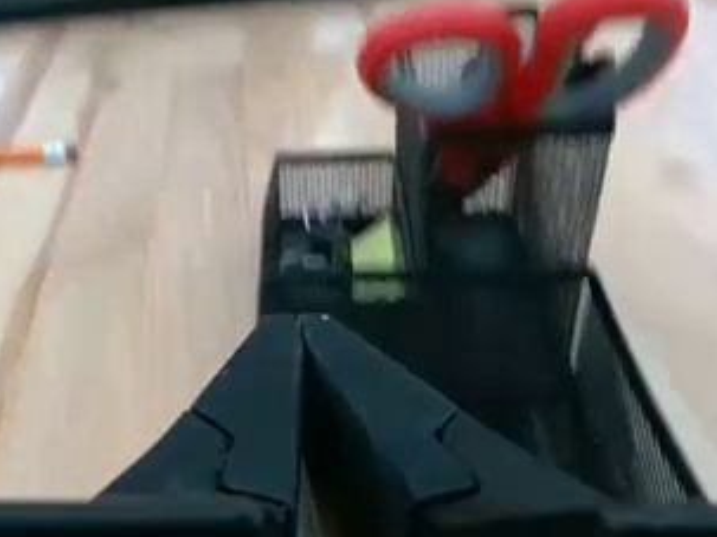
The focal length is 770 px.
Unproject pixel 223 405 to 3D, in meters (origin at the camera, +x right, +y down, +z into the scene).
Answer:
(-0.013, 0.013, 0.074)

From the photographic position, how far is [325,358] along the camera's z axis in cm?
8.9

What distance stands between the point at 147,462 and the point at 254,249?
0.936ft

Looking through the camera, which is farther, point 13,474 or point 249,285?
point 249,285

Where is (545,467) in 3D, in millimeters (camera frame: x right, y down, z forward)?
(15, 16, 68)

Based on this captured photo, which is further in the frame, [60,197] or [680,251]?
[60,197]

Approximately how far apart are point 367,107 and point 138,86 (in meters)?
0.16

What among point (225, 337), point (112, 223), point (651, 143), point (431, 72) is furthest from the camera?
point (651, 143)

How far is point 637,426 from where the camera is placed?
0.757ft

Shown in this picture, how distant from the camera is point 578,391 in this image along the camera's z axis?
26.9 centimetres

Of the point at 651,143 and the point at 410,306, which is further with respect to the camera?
the point at 651,143

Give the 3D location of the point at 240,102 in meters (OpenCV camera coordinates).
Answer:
(-0.075, -0.104, 0.471)

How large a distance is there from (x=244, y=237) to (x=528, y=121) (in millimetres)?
169

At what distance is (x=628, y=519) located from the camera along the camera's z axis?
38 mm

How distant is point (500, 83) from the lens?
20.2 cm

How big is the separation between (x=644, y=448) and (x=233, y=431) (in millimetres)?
184

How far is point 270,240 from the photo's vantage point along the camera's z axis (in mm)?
309

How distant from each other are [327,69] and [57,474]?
0.34m

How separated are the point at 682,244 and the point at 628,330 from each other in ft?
0.22

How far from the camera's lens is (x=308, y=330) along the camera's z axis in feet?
0.32

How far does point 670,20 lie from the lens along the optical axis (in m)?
0.17

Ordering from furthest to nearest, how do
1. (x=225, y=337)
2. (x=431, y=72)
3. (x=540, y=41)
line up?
(x=225, y=337)
(x=431, y=72)
(x=540, y=41)

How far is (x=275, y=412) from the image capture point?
0.244ft
